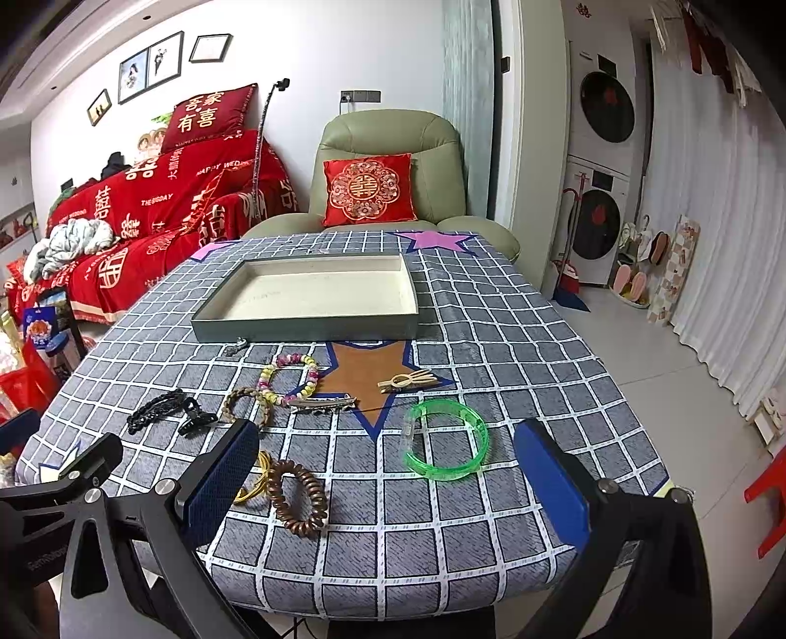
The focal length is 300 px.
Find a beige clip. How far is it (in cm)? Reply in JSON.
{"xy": [408, 381], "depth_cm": 29.4}
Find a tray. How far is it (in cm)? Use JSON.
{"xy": [305, 327], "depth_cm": 34.7}
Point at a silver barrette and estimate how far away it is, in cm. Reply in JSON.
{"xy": [322, 403], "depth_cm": 27.2}
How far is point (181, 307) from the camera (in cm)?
43.7
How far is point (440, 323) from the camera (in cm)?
39.5
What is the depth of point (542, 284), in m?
1.592
